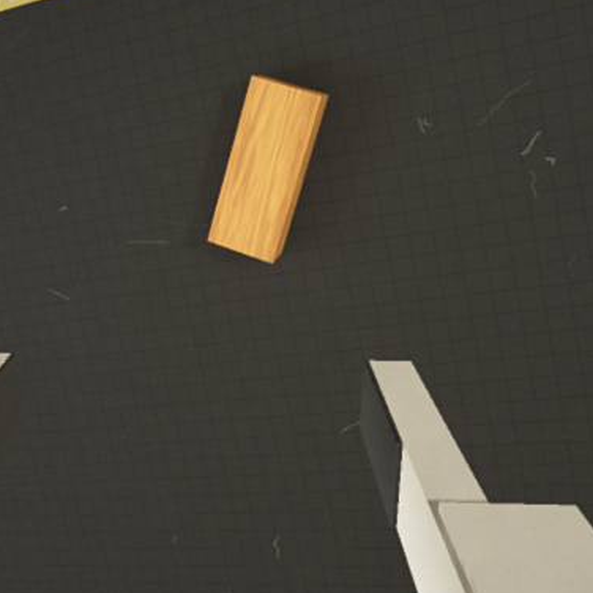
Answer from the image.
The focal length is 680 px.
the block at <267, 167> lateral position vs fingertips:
2.3cm to the right
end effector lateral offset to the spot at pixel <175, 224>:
2.8cm to the left
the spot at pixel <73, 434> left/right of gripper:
left
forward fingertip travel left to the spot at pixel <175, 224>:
25.0cm
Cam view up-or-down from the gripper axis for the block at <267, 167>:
up
